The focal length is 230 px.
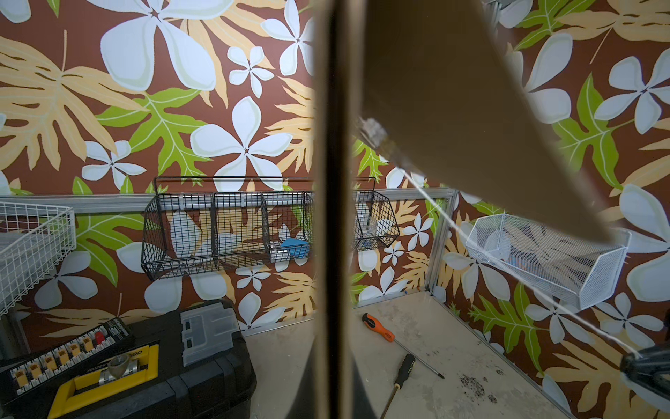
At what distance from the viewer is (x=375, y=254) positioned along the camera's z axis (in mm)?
850

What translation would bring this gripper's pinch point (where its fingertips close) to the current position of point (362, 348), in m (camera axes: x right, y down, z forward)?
(0.084, 0.332, 0.579)

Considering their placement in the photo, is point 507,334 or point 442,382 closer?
point 442,382

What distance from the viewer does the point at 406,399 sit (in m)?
0.555

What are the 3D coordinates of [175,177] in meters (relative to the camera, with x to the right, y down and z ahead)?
(-0.333, -0.056, 0.496)

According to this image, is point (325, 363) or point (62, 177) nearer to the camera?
point (325, 363)

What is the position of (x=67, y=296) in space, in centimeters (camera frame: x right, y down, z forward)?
(-58.4, 18.7, 51.5)

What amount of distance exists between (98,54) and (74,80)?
0.200 ft

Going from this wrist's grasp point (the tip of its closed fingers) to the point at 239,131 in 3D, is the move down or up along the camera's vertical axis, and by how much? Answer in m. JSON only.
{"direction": "up", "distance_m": 0.214}

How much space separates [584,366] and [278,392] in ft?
2.443

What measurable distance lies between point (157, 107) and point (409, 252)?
0.872 m

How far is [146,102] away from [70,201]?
228 millimetres

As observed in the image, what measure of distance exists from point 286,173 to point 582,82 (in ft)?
2.403

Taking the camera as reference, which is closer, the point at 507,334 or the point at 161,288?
the point at 161,288

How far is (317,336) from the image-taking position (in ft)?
0.257

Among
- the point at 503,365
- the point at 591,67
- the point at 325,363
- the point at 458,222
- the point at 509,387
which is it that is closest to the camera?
the point at 325,363

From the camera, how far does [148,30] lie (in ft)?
1.429

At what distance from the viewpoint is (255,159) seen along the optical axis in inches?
22.88

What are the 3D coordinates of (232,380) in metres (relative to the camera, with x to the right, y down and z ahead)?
(-0.175, 0.287, 0.411)

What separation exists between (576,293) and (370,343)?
48.9 cm

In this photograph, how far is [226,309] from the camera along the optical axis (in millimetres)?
517

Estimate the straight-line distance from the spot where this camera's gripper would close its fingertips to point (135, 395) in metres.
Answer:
0.443

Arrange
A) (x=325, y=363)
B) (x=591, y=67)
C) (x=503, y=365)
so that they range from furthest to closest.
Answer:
1. (x=503, y=365)
2. (x=591, y=67)
3. (x=325, y=363)

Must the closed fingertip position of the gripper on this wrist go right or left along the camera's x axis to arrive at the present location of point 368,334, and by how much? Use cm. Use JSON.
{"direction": "right", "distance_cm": 10.9}

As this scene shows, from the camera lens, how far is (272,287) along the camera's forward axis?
28.30 inches

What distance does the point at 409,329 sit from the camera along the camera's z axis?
0.757 metres

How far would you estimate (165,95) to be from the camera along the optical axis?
1.555 ft
